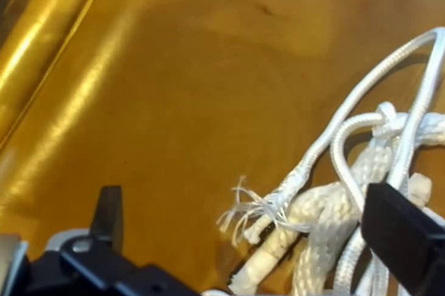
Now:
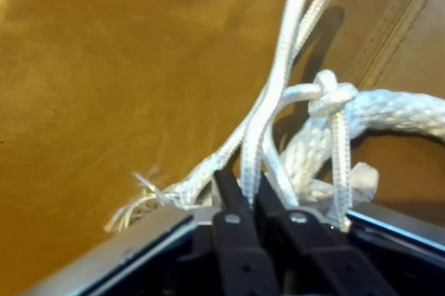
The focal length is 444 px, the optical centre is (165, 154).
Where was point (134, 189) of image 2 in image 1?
[231, 197]
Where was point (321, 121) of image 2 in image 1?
[383, 141]
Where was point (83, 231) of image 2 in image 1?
[191, 231]
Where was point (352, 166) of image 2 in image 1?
[410, 176]
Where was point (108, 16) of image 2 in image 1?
[202, 60]
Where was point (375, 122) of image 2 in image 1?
[427, 140]
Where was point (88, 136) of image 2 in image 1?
[191, 156]
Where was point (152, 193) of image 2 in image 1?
[245, 199]
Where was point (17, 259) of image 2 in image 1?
[141, 253]
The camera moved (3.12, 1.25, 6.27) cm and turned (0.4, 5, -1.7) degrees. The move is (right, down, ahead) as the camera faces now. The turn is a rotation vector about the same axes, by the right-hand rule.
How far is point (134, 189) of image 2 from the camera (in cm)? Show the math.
Same point in image 1: (231, 197)
Lens distortion: small
Without the rotation = (231, 197) rotated by (-0.4, -5, 1.7) degrees = (191, 201)
Parallax in x = 191 − 134 = 57 px
Pixels from centre = 191 − 165 = 26 px
Depth = (focal length × move right − pixels from centre × move ahead) / parallax = (444 × 3.12 − 26 × 6.27) / 57 = (1385.28 − 163.02) / 57 = 1222.26 / 57 = 21.4 cm
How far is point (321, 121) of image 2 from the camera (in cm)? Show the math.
Same point in image 1: (383, 141)
Lens distortion: small
Without the rotation = (383, 141) rotated by (-0.4, -5, 1.7) degrees = (337, 150)
Parallax in y = 150 − 121 = 29 px
Pixels from centre = 150 − 154 = -4 px
Depth = (focal length × move down − pixels from centre × move ahead) / parallax = (444 × 1.25 − (-4) × 6.27) / 29 = (555 − (-25.08)) / 29 = 580.08 / 29 = 20.0 cm
